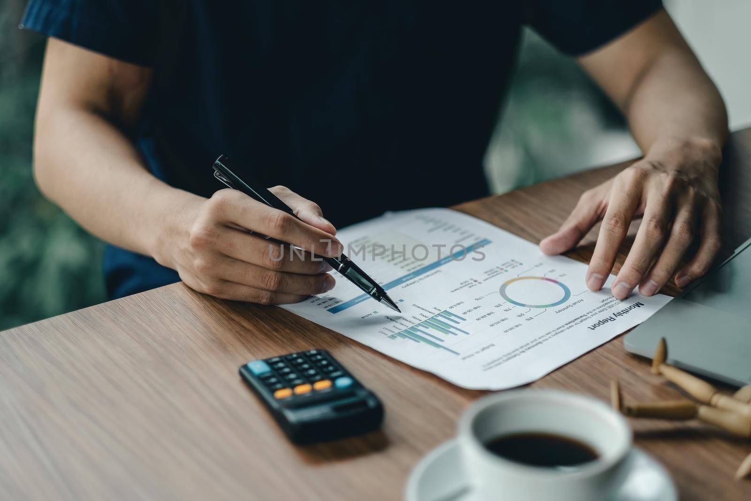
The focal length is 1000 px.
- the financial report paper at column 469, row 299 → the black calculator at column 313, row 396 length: 159 mm
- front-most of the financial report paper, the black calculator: the black calculator
